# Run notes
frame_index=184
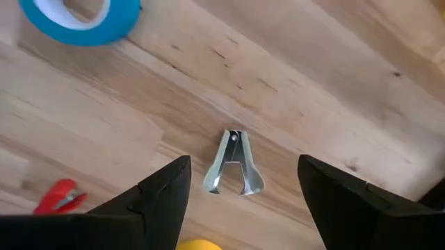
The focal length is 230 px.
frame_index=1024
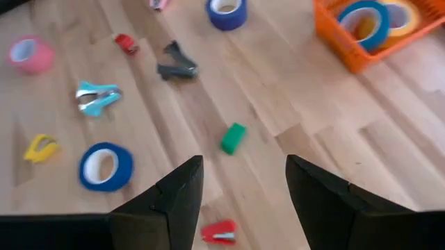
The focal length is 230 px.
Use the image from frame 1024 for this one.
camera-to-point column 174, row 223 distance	65 millimeters
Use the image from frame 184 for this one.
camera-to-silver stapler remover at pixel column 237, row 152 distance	192 millimeters
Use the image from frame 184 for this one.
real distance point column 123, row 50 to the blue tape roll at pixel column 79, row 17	34 millimeters
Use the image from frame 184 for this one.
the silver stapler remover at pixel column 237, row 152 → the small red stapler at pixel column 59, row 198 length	160 millimeters
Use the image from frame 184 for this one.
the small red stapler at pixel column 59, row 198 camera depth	193 millimeters
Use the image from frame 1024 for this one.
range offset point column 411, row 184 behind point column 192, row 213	164 millimeters
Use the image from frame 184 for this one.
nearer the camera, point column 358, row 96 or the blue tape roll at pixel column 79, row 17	The blue tape roll at pixel column 79, row 17
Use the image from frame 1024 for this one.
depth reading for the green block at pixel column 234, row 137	274 millimeters
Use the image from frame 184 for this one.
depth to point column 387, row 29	167 millimeters
